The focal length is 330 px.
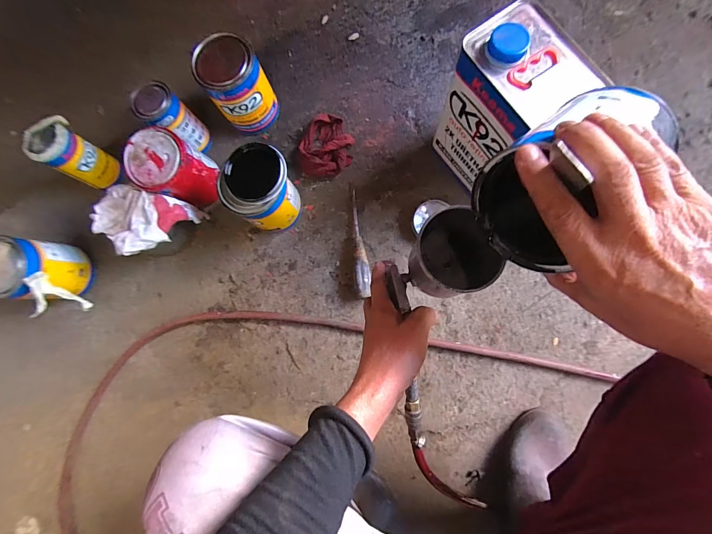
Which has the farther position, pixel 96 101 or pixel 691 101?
pixel 96 101

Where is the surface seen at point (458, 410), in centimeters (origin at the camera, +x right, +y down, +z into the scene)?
(17.9, 25.3, 58.8)

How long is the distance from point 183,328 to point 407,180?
1.692ft

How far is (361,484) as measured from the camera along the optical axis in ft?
1.807

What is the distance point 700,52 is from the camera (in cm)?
63.2

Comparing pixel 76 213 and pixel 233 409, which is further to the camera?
pixel 76 213

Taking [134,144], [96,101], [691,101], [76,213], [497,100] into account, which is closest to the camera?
[497,100]

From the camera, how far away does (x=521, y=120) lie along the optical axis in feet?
1.243

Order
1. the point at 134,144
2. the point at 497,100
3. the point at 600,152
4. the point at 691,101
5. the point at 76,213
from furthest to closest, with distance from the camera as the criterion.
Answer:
the point at 76,213 > the point at 691,101 > the point at 134,144 > the point at 497,100 > the point at 600,152

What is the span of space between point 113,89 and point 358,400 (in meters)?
1.015

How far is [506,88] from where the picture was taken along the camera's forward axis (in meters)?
0.385

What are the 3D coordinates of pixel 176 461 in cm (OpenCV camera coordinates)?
(-15.7, 17.0, 29.2)

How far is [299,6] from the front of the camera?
84.1 centimetres

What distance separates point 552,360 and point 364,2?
79.7cm

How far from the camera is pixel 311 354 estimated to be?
2.040 feet

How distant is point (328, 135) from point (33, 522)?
3.067ft

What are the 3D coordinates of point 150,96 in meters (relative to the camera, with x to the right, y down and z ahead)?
(-0.338, -0.281, 0.552)

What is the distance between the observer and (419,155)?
2.095 feet

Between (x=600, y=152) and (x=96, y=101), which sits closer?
(x=600, y=152)

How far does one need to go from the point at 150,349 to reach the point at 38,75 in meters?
0.715

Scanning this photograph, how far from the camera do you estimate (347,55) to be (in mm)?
685

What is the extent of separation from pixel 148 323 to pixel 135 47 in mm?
711

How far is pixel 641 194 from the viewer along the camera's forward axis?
0.619ft
